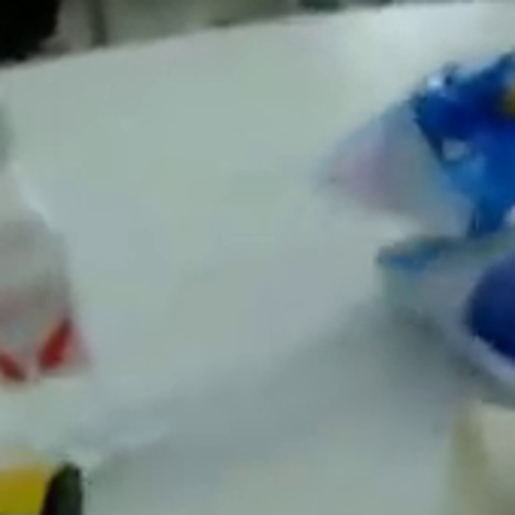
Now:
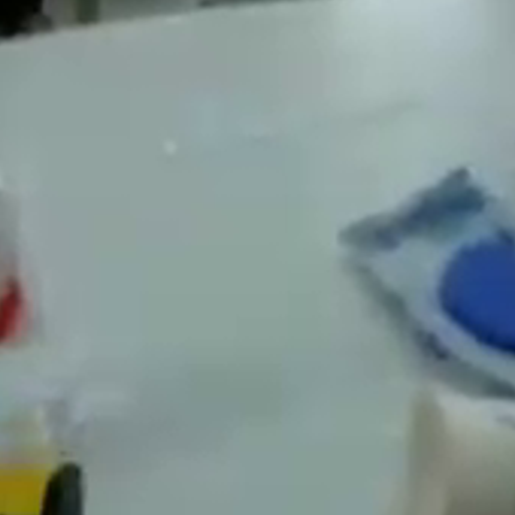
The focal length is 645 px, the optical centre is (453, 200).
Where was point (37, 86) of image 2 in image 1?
[61, 110]
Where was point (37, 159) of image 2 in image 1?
[66, 184]
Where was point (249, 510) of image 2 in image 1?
out of view
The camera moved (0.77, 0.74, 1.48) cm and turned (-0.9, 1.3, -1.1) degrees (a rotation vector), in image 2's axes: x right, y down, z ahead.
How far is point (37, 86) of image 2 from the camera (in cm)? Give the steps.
Match in image 1: (61, 110)
Lens distortion: too large to triangulate
Estimated depth ≈ 64.4 cm
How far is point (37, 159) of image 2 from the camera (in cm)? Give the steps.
Match in image 1: (66, 184)
Lens distortion: too large to triangulate
Estimated depth ≈ 47.5 cm
